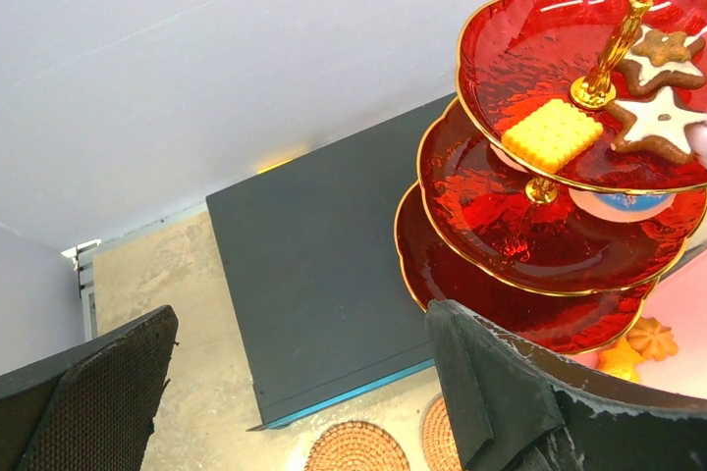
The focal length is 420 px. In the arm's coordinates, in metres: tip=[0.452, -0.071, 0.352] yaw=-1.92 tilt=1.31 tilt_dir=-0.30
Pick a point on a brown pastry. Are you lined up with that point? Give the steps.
Brown pastry: at (649, 336)
Where the gripper would land if lowered straight down: (383, 405)
Error right in the picture ≈ 0.261 m
Error up in the picture ≈ 0.055 m
Picture right, in the arm's axes = (cos(yaw), sin(yaw)) = (cos(-1.92), sin(-1.92)) = (-0.342, -0.940)
Picture up, in the arm's axes = (-sin(yaw), cos(yaw)) = (0.940, -0.342)
Move = error right · picture right + error up · picture up = 0.261 · (-0.342, -0.940) + 0.055 · (0.940, -0.342) = (-0.038, -0.264) m
New position = tip + move = (0.452, -0.071) + (-0.038, -0.264) = (0.414, -0.335) m
Length of the move = √((-0.038)² + (-0.264)²) = 0.267 m
Lined up (within 0.02 m)? 0.267 ≥ 0.02, so no
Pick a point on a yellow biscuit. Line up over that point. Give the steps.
Yellow biscuit: at (554, 134)
Where the gripper would land if lowered straight down: (383, 405)
Error right in the picture ≈ 0.116 m
Error up in the picture ≈ 0.101 m
Picture right, in the arm's axes = (cos(yaw), sin(yaw)) = (cos(-1.92), sin(-1.92)) = (-0.342, -0.940)
Picture up, in the arm's axes = (-sin(yaw), cos(yaw)) = (0.940, -0.342)
Move = error right · picture right + error up · picture up = 0.116 · (-0.342, -0.940) + 0.101 · (0.940, -0.342) = (0.055, -0.144) m
New position = tip + move = (0.452, -0.071) + (0.055, -0.144) = (0.507, -0.215) m
Length of the move = √(0.055² + (-0.144)²) = 0.154 m
Lined up before the move (within 0.02 m)? 0.154 ≥ 0.02, so no
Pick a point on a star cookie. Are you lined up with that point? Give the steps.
Star cookie: at (655, 118)
Where the gripper would land if lowered straight down: (383, 405)
Error right in the picture ≈ 0.169 m
Error up in the picture ≈ 0.107 m
Picture right, in the arm's axes = (cos(yaw), sin(yaw)) = (cos(-1.92), sin(-1.92)) = (-0.342, -0.940)
Picture up, in the arm's axes = (-sin(yaw), cos(yaw)) = (0.940, -0.342)
Move = error right · picture right + error up · picture up = 0.169 · (-0.342, -0.940) + 0.107 · (0.940, -0.342) = (0.043, -0.195) m
New position = tip + move = (0.452, -0.071) + (0.043, -0.195) = (0.495, -0.266) m
Length of the move = √(0.043² + (-0.195)²) = 0.200 m
Lined up (within 0.02 m)? 0.200 ≥ 0.02, so no
